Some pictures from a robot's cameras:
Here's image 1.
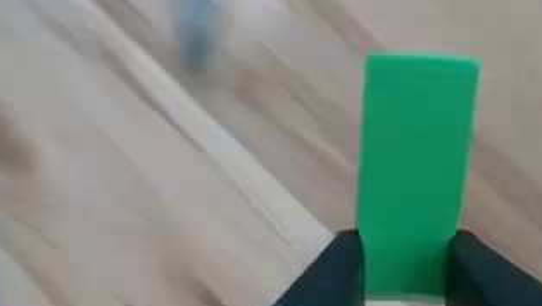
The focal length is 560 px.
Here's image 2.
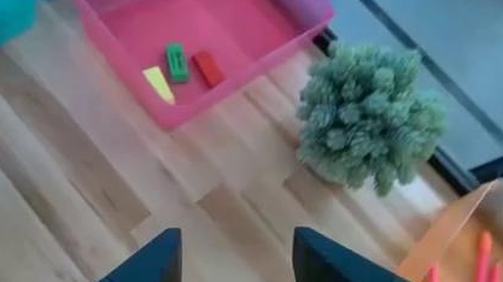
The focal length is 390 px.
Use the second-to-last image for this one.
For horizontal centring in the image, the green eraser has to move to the left.
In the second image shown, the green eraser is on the left.
